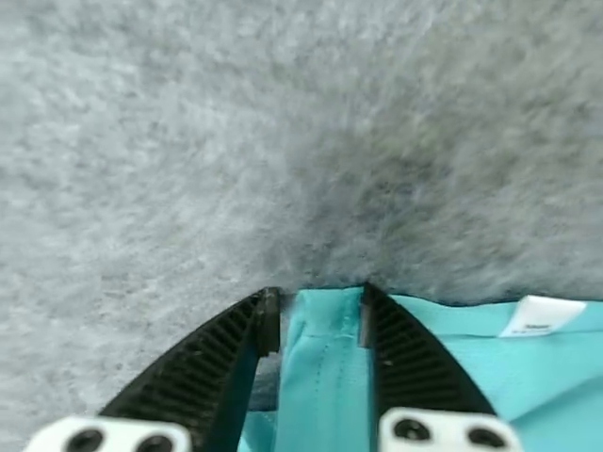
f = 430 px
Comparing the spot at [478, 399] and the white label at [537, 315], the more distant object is the white label at [537, 315].
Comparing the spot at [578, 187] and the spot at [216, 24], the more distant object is the spot at [578, 187].
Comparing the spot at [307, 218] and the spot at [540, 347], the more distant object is the spot at [540, 347].
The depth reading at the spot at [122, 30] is 3.3 inches.
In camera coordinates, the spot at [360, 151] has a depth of 3.8 inches.
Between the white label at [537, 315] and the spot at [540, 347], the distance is 0.6 inches.
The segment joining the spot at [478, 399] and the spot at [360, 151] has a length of 2.2 inches.
